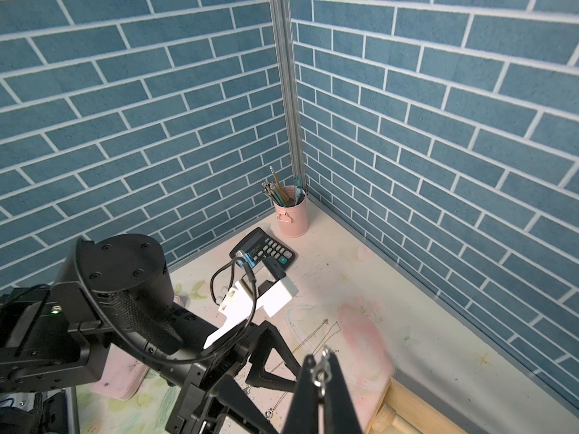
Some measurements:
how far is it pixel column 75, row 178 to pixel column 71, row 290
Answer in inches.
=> Roughly 17.1 in
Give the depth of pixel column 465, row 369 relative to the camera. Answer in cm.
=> Roughly 44.9 cm
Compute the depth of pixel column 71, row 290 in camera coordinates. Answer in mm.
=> Roughly 219 mm
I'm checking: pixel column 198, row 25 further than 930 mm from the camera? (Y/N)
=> N
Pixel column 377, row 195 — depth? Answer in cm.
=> Roughly 60.0 cm
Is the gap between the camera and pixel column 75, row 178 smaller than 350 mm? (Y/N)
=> N
